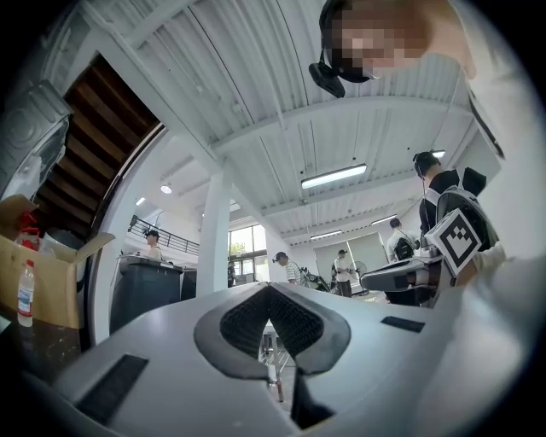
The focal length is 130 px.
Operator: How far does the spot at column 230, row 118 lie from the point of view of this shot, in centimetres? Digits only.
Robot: 136.0
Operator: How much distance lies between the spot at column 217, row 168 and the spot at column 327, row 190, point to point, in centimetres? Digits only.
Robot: 243.1
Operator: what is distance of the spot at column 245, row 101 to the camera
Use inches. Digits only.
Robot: 47.0
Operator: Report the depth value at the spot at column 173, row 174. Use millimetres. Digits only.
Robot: 4927
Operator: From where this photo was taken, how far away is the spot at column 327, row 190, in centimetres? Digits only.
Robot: 290.3
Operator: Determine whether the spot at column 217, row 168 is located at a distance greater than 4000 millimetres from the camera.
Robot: No.
